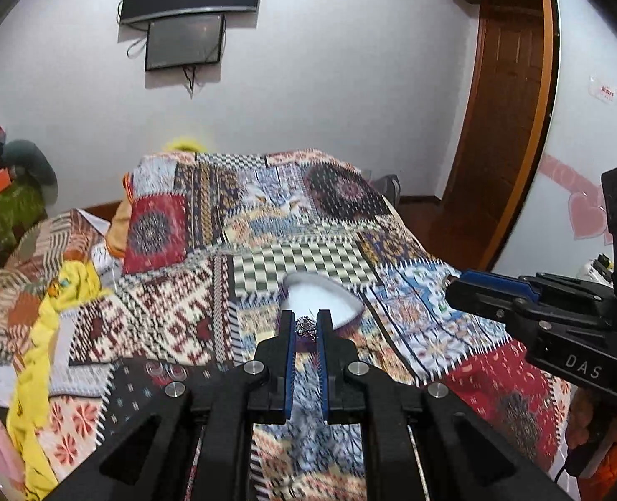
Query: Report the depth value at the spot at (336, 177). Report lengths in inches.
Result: roughly 31.0 in
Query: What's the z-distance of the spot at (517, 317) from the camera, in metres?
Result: roughly 0.092 m
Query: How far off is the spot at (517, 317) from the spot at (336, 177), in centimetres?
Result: roughly 74.3 cm
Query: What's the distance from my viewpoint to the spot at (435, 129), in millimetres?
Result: roughly 1716 mm
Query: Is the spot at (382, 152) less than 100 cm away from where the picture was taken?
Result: no
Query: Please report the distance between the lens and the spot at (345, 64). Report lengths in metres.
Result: roughly 1.231 m
